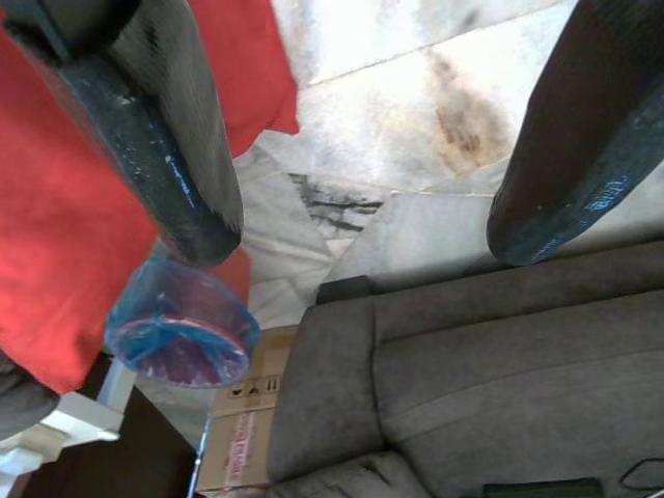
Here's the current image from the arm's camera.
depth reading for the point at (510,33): 62.8cm
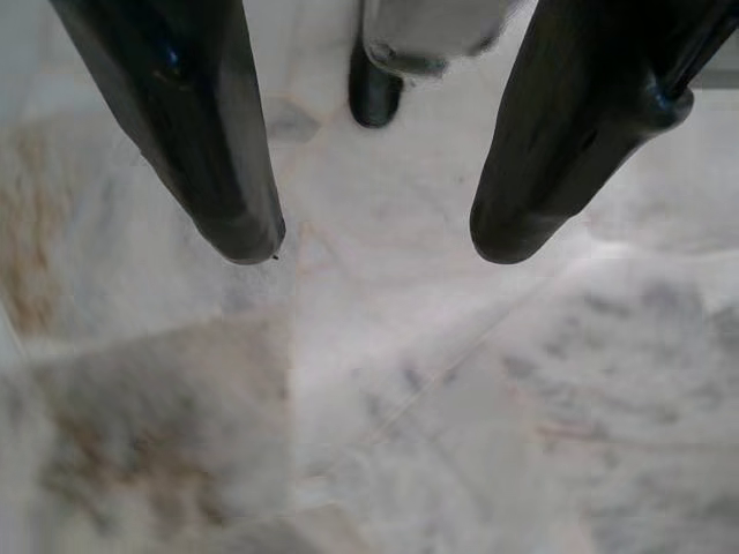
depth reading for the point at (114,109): 6.2cm
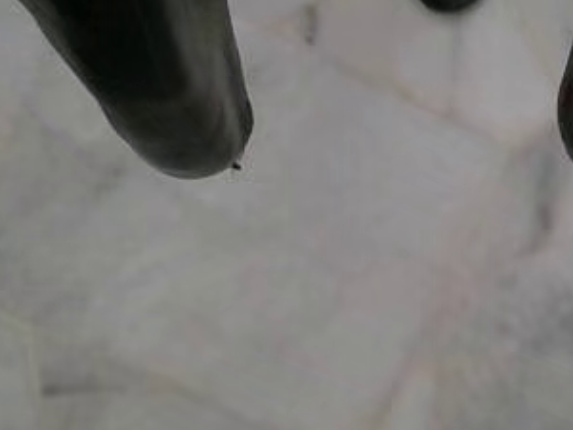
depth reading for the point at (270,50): 62.5cm
